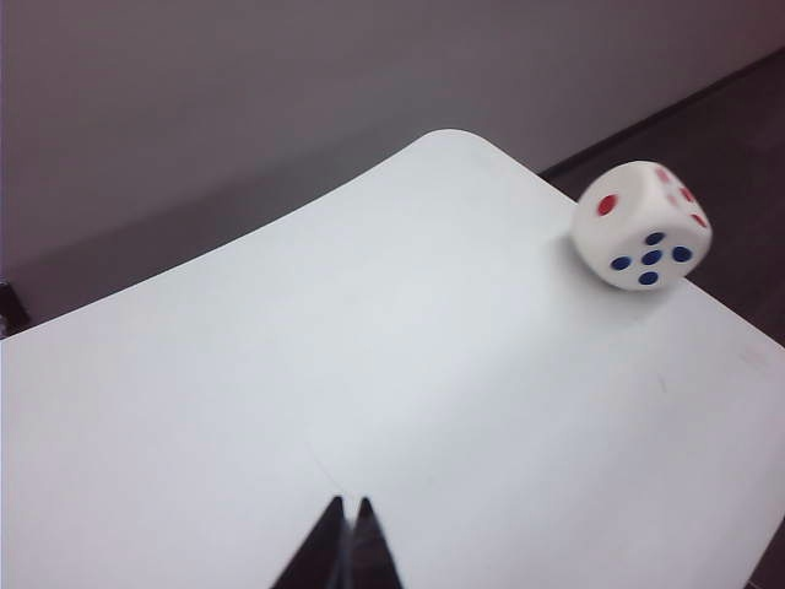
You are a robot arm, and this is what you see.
What is the distance that the fingertips are from the dice at (640, 223), in millimeters? Just the number.
Answer:
398
